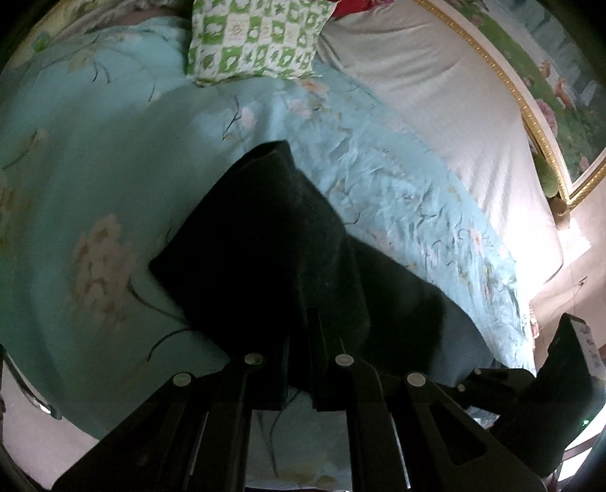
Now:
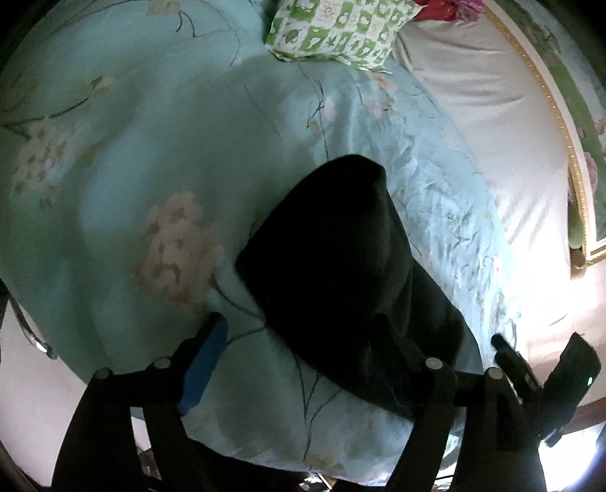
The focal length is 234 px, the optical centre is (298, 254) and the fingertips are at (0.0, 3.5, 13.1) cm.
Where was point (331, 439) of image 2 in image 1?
[305, 449]
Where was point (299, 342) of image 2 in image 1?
[223, 339]
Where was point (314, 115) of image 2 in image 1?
[229, 127]
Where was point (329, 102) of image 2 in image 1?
[246, 112]
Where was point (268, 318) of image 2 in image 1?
[188, 318]
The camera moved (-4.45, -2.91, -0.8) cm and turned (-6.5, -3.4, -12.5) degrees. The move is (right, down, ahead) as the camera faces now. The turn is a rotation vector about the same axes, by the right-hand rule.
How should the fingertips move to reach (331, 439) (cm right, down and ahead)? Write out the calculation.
Same point in image 1: (305, 449)
Lens distortion: too large to triangulate
Estimated depth ~ 14.6 cm
Right of the camera ~ 2.8 cm
Down from the camera ~ 15.3 cm
From the fingertips = (right, down, depth) - fingertips = (2.8, 15.3, 14.6) - (0.0, 3.5, 13.1) = (2.8, 11.8, 1.5) cm
Would closing now pinch that exact spot? no
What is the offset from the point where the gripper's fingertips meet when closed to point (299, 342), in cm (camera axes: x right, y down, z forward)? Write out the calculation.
Same point in image 1: (223, 339)
Lens distortion: too large to triangulate
Estimated depth ~ 14.1 cm
Right of the camera ~ 0.1 cm
Down from the camera ~ 5.6 cm
From the fingertips = (right, down, depth) - fingertips = (0.1, 5.6, 14.1) - (0.0, 3.5, 13.1) = (0.1, 2.1, 1.0) cm
Would closing now pinch that exact spot? no
